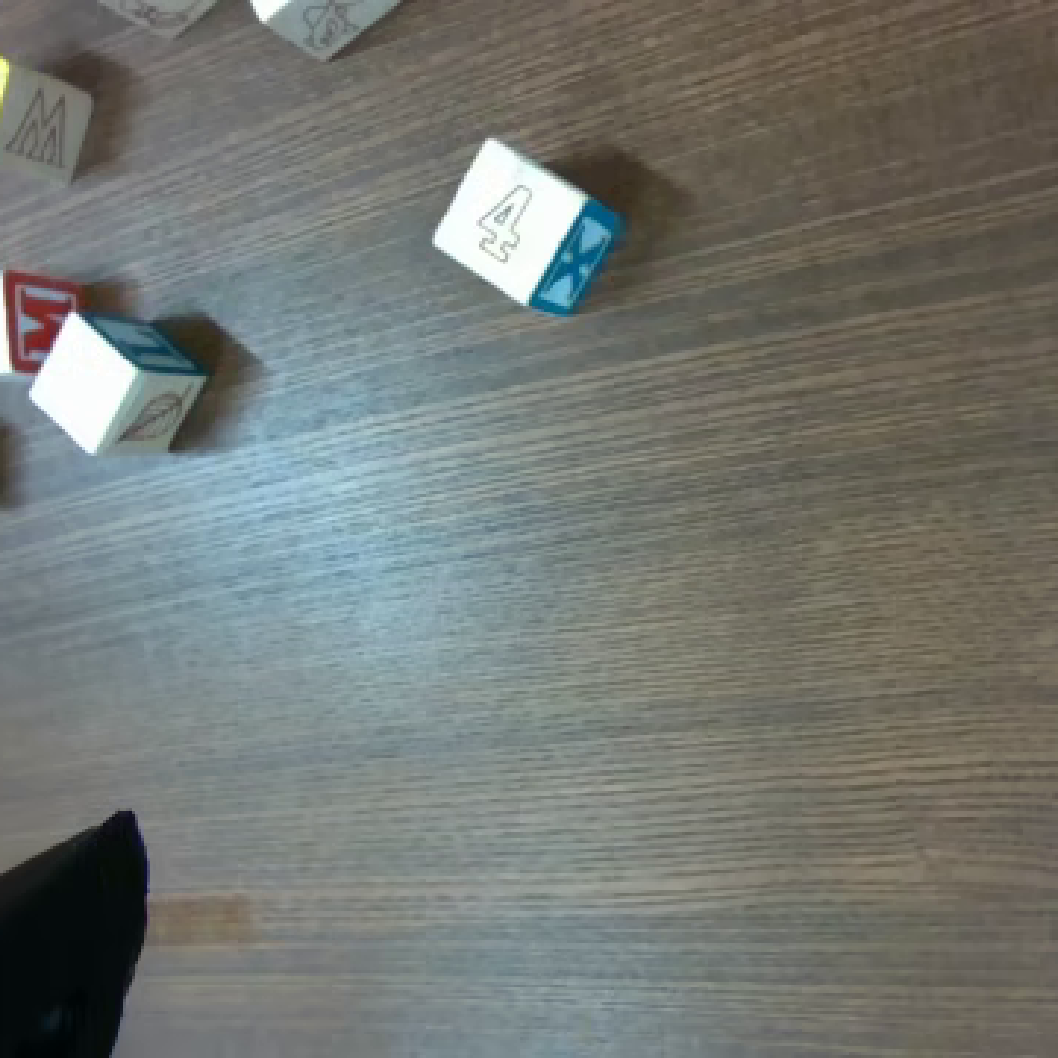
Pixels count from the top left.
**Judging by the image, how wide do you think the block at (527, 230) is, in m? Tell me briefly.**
For the block at (527, 230), the width is 0.040 meters.

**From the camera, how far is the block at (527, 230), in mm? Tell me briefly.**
In camera coordinates, the block at (527, 230) has a depth of 228 millimeters.

